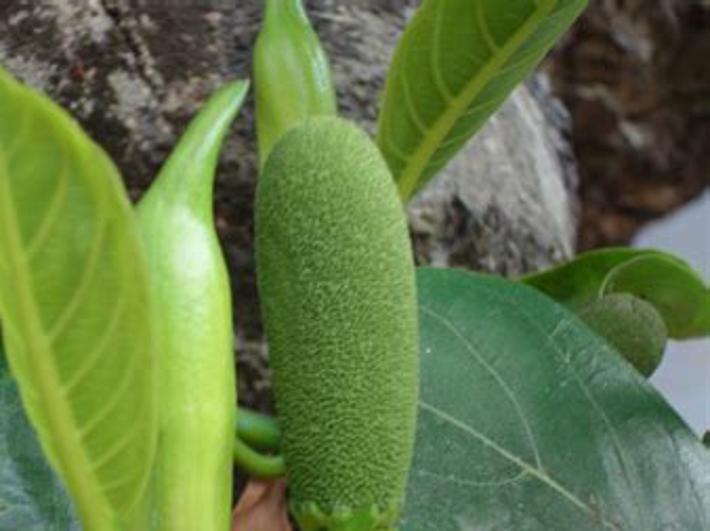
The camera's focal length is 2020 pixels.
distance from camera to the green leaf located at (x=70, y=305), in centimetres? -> ~23.4 centimetres
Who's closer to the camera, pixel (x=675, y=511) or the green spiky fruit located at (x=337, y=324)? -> the green spiky fruit located at (x=337, y=324)
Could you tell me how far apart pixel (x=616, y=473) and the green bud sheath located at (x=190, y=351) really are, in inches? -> ~4.8 inches
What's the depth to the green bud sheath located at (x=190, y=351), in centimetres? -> ~25.6 centimetres
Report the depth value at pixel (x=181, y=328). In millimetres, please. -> ~256 millimetres
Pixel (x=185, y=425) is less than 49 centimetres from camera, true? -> yes
